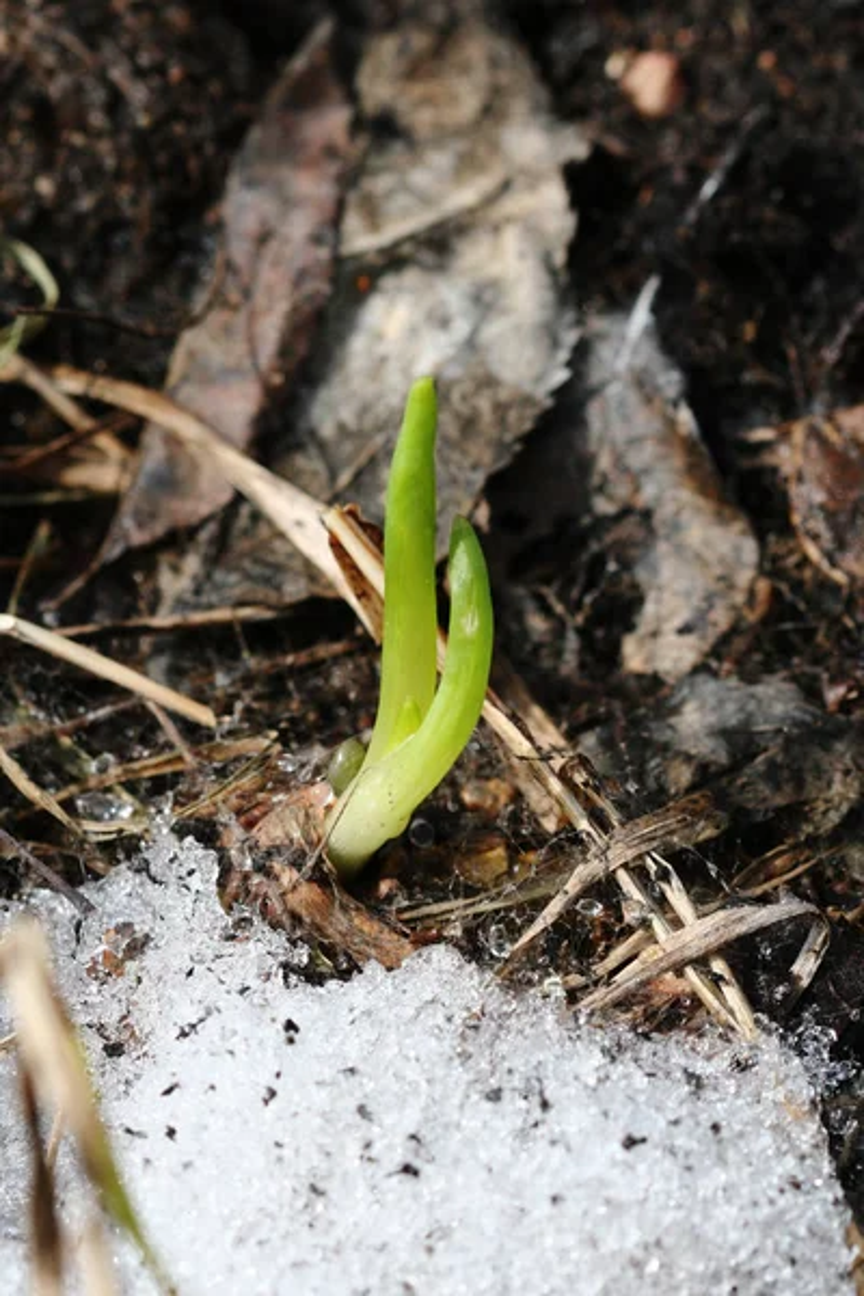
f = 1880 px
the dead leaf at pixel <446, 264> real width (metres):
0.024
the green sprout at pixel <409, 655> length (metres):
0.039
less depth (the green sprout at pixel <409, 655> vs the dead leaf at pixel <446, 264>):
green sprout
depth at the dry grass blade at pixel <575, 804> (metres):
0.154
